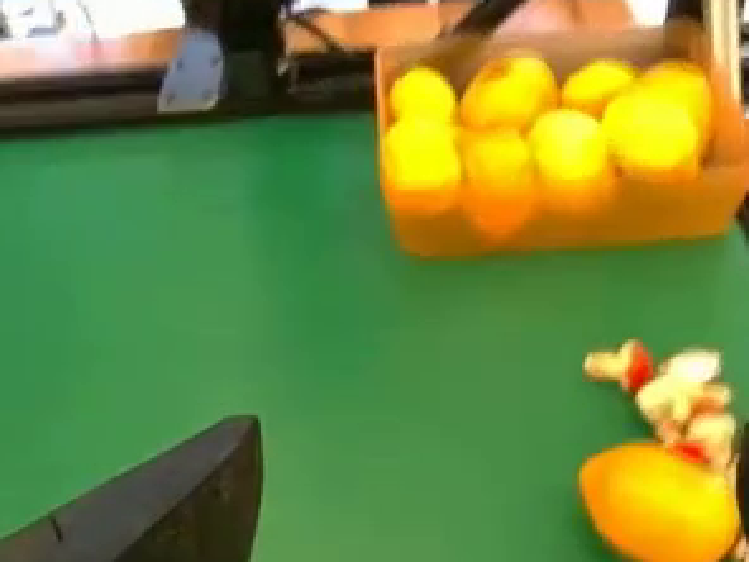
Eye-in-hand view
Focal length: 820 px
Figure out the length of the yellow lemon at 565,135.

75 millimetres

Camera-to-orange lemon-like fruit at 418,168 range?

516 millimetres

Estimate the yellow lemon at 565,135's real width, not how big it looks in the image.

46 millimetres

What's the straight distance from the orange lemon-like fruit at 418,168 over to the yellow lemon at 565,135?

104 millimetres

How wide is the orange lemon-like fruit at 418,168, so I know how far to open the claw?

50 millimetres

